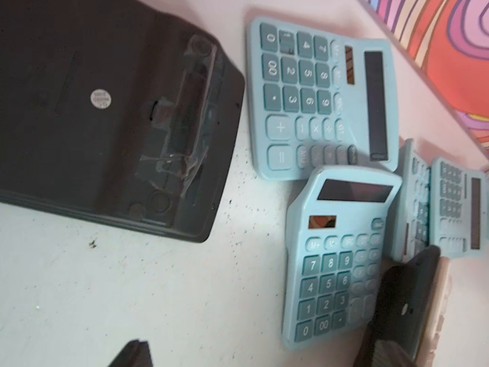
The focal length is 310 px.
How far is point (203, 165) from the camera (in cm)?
19.3
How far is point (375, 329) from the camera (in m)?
0.30
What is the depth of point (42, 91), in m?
0.15
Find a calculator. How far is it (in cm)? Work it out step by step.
Location: (338, 213)
Endpoints: (313, 342), (351, 166)
Span in the image = √((351 - 313)² + (342 - 166)²) = 180 px
Actual span ≈ 14.2 cm
Distance = focal length · actual span / span in the image = 310 · 14.2 / 180 = 24.5 cm
